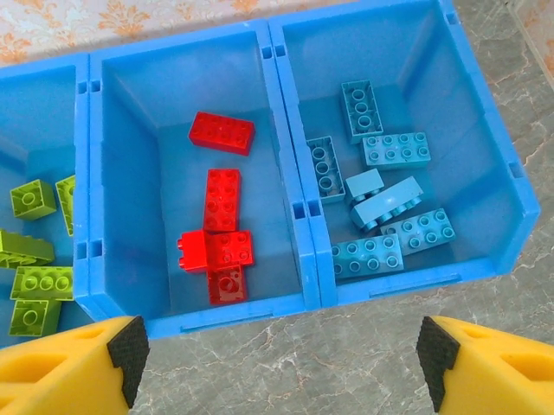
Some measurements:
[request] Horizontally, is the green brick at 33,202 to the left or right of the gripper in the frame?
(1) left
(2) right
[reply] (1) left
[request] Locate the yellow-green lego at 20,250 first; is the light blue brick at 426,231 on its left or right side in the image?
(1) left
(2) right
[reply] (2) right
[request] Does pushing the gripper 20 inches ahead make its fingertips undershoot the light blue brick at 426,231?
(1) Yes
(2) No
[reply] (2) No
